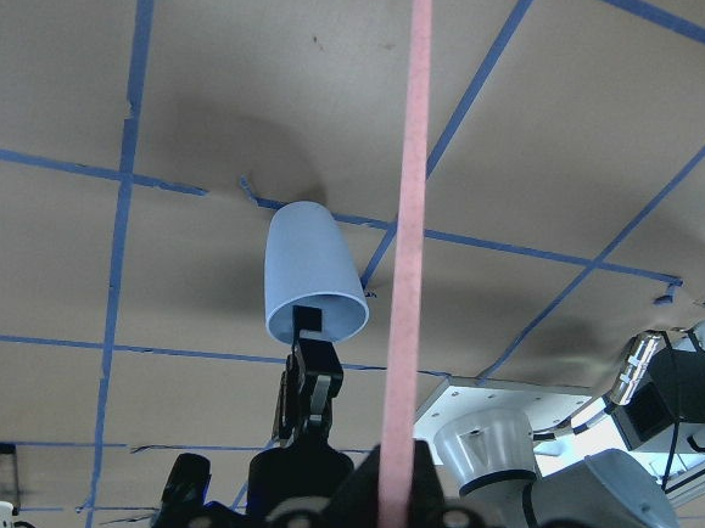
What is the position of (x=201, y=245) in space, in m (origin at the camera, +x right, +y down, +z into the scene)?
(-0.136, -0.017, 0.511)

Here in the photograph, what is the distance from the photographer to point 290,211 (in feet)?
1.53

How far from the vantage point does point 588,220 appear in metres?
0.56

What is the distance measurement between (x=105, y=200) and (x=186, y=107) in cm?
11.2

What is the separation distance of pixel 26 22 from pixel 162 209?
168mm

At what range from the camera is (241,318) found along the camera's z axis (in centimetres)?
60.0

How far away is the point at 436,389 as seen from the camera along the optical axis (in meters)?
0.78

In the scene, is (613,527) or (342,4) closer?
(342,4)

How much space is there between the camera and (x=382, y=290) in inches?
23.59

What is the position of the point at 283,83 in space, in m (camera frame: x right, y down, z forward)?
(-0.049, -0.128, 0.403)

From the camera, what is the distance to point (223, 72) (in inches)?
15.35

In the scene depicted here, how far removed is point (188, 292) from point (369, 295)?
18.2 cm

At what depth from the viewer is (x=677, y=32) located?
42.1 centimetres

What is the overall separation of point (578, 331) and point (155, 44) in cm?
59.3

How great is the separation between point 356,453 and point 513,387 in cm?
27.8

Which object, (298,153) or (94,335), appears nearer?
(298,153)

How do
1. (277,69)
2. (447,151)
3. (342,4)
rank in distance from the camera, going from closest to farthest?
1. (342,4)
2. (277,69)
3. (447,151)

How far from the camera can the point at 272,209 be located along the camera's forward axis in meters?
0.49

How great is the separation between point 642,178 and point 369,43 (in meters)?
0.30

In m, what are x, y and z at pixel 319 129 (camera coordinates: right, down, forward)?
(-0.025, -0.103, 0.437)

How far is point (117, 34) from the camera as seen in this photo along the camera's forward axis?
0.36 metres

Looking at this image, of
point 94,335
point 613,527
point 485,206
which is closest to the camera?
point 485,206

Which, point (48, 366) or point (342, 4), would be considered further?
point (48, 366)
